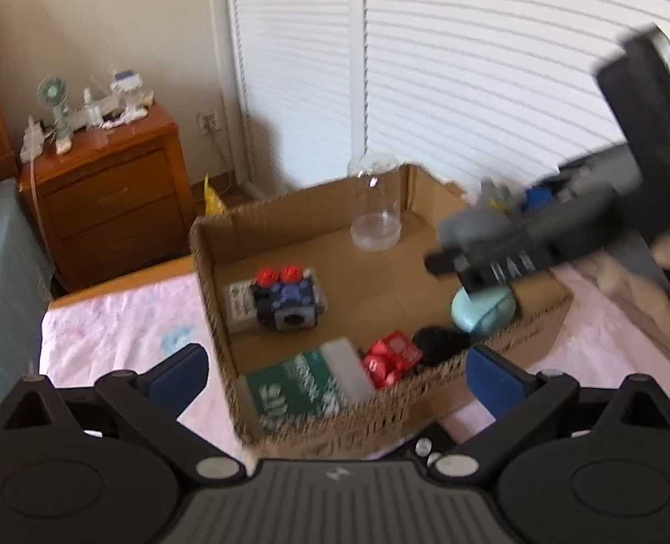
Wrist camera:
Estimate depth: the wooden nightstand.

about 99 centimetres

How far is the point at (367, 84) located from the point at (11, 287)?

about 84 centimetres

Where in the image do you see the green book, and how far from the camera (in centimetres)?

(304, 385), 25 centimetres

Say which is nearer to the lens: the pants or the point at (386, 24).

not visible

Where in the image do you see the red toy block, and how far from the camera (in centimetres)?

(391, 360), 27 centimetres

